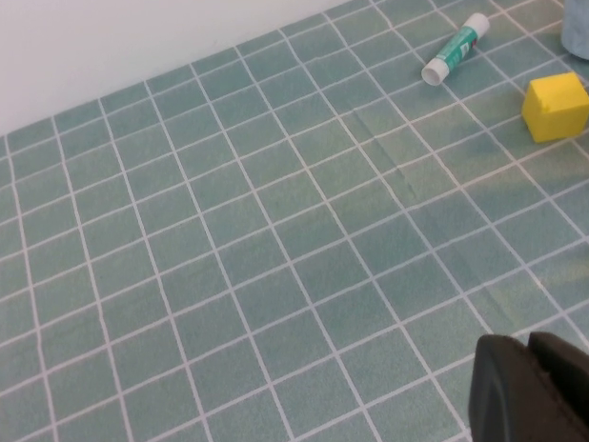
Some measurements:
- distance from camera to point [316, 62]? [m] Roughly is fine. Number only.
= 0.56
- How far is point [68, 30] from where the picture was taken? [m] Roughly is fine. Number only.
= 0.52
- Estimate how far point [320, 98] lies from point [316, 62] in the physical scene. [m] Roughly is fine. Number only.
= 0.05
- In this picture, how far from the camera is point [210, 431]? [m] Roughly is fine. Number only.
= 0.37
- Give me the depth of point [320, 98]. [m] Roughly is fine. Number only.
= 0.53
